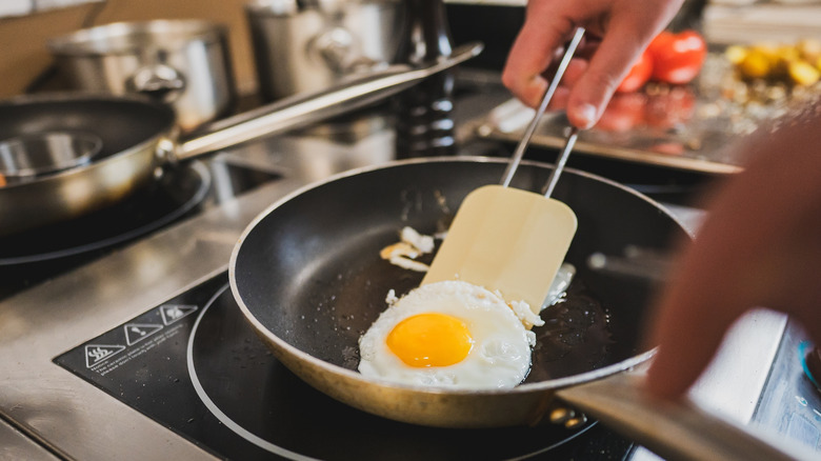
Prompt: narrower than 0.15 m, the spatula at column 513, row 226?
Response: Yep.

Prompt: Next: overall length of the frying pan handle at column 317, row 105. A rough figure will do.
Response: Roughly 0.23 m.

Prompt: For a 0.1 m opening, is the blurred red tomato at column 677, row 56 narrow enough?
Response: Yep.

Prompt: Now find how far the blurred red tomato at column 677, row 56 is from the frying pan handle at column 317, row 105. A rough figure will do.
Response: Roughly 0.40 m.

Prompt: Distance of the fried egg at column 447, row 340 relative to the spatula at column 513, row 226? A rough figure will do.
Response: Roughly 0.10 m.

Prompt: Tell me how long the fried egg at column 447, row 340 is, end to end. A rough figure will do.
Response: Roughly 0.10 m.

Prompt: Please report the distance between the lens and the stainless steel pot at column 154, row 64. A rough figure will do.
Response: Roughly 0.70 m.

